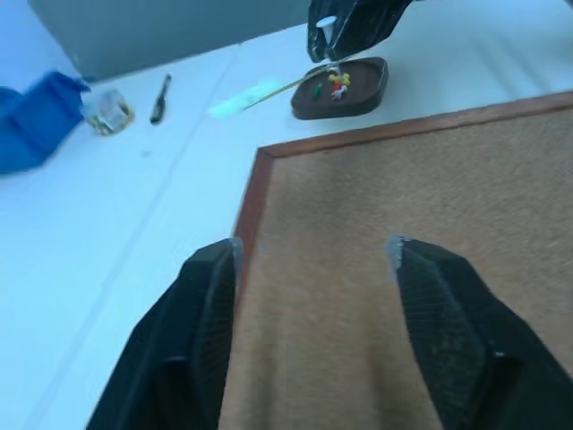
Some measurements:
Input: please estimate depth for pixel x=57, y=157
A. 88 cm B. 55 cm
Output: B.
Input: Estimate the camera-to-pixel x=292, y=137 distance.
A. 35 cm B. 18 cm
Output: A.
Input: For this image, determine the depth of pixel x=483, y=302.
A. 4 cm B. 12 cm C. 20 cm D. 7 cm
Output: D.
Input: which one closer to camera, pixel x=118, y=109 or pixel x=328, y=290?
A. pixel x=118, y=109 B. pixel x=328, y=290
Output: B.
